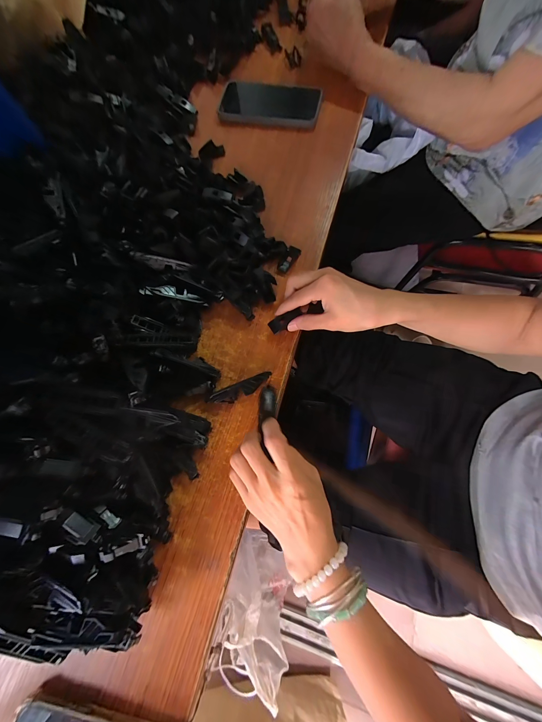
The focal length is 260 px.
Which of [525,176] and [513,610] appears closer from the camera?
[513,610]

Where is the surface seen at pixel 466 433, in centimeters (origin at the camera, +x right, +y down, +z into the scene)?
(27.4, 10.1, 36.2)

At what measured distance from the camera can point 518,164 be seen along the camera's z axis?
432mm

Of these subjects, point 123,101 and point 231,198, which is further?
point 123,101

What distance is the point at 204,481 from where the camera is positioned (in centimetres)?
29.1

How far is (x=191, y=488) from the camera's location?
28.7 centimetres

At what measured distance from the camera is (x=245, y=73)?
46.1cm

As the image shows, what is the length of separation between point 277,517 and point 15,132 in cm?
57.0

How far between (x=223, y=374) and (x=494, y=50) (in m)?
0.596

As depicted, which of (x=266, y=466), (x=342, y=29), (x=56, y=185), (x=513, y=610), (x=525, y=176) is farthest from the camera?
(x=525, y=176)

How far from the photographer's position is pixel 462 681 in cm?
66.7

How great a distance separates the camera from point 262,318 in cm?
33.8

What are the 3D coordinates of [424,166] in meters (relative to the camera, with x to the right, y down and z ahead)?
(0.288, -0.364, 0.484)

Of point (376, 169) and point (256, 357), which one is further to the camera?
point (376, 169)

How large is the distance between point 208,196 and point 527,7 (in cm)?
46.6

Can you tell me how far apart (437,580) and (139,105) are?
82.2cm

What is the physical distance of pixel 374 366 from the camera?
1.436ft

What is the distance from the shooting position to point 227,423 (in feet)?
1.005

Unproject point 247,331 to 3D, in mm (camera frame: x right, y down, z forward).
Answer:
(-31, -38, 336)

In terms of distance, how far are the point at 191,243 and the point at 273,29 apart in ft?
1.641

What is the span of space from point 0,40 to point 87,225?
0.382m

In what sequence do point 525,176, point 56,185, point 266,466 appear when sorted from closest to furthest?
point 266,466 < point 56,185 < point 525,176

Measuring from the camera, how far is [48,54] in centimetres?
35.7
